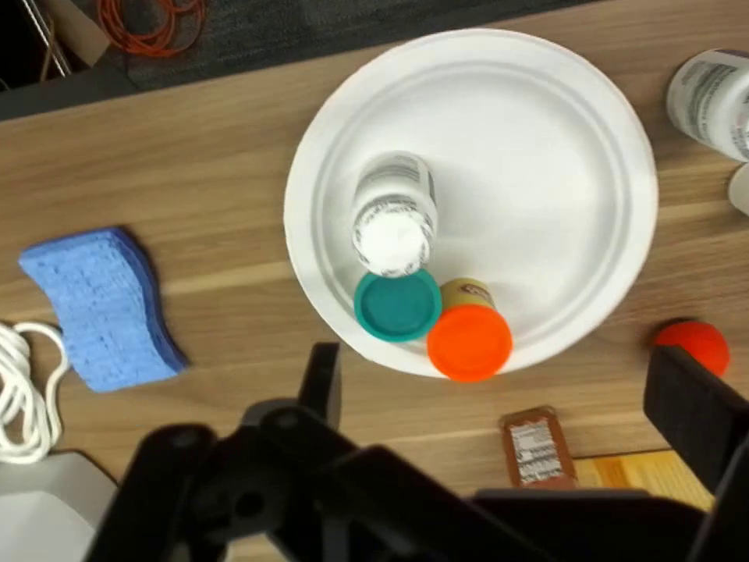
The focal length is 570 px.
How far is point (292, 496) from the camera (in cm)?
11.6
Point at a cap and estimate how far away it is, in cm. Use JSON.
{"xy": [397, 301], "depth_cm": 33.0}
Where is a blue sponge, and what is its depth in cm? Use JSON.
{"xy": [89, 266], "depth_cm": 35.8}
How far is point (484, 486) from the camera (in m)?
0.468
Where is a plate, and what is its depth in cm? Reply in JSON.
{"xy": [480, 98], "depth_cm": 31.9}
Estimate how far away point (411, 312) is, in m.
0.332
